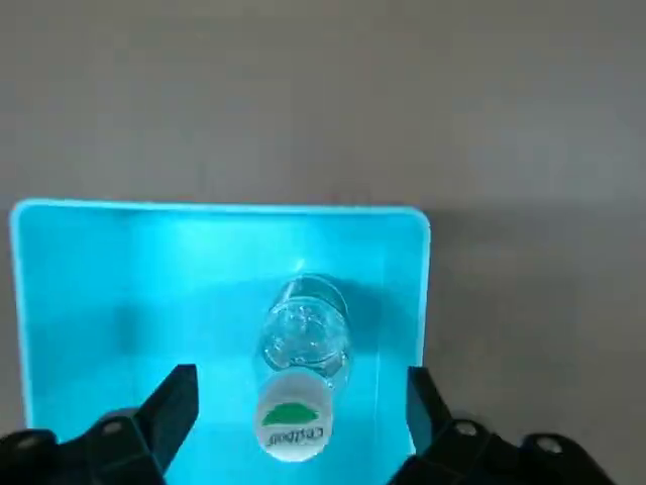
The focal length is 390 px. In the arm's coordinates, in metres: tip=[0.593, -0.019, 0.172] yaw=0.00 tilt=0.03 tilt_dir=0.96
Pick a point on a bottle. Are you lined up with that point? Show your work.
Bottle: pixel (303, 338)
Where the gripper would land: (304, 374)
Gap right in the picture ≈ -0.003 m
Gap up in the picture ≈ -0.002 m
Picture right, in the arm's axes = (cos(yaw), sin(yaw)) = (cos(0.00), sin(0.00)) = (1.000, 0.000)
Picture up, in the arm's axes = (-sin(yaw), cos(yaw)) = (0.000, 1.000)
Move = gap right * picture right + gap up * picture up = -0.003 * (1.000, 0.000) + (-0.002) * (0.000, 1.000) = (-0.003, -0.002) m
Target = tip + move = (0.593, -0.019) + (-0.003, -0.002) = (0.590, -0.021) m
Distance to move = sqrt((-0.003)^2 + (-0.002)^2) = 0.004 m
Lined up (within 0.02 m)? 0.004 < 0.02, so yes
